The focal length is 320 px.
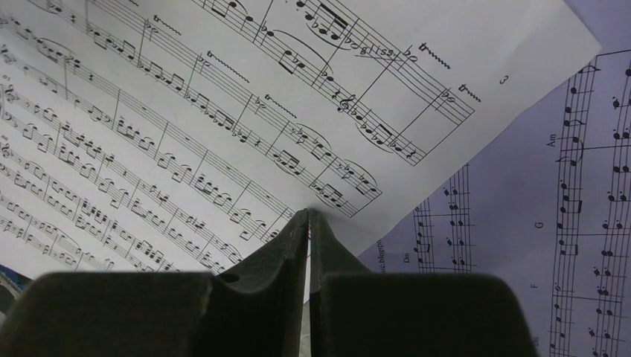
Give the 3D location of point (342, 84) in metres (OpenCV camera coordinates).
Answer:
(0.008, -0.035, 0.122)

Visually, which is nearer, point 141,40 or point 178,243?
point 141,40

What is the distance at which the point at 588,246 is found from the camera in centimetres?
11.7

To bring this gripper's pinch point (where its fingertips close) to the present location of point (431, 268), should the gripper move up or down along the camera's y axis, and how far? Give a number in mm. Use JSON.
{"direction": "down", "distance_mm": 22}

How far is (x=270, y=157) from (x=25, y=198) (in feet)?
0.572

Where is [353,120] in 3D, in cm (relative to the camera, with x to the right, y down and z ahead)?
(1.3, -2.2, 12.7)

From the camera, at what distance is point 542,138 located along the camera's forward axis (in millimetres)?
109

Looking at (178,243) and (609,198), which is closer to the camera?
(609,198)

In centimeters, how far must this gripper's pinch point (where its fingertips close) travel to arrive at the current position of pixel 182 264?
9.3

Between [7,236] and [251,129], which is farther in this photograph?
[7,236]

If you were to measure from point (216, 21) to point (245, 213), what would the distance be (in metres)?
0.087

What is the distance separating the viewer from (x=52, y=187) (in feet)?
0.623

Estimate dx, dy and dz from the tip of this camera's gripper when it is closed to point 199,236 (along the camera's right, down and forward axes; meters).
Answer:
(-0.062, 0.014, 0.028)

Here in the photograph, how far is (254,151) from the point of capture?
145 millimetres

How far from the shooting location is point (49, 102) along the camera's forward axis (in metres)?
0.163

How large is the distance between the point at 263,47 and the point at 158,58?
1.94 inches

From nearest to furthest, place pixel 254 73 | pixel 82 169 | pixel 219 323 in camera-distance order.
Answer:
pixel 219 323
pixel 254 73
pixel 82 169

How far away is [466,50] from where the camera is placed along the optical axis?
0.348 feet

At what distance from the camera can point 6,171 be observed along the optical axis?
19.4cm

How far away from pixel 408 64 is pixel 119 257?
0.669 feet

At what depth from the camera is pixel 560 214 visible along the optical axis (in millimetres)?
117

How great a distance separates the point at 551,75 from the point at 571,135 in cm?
2.2

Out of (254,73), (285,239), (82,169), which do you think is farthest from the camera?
(82,169)

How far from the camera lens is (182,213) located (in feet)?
0.567

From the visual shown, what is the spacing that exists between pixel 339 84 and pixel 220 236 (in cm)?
10.4

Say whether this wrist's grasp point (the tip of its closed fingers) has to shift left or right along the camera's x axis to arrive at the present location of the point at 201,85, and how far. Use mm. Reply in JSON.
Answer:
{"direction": "left", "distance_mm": 46}

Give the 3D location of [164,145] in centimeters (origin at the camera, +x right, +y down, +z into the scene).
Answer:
(-7.6, -1.5, 15.7)
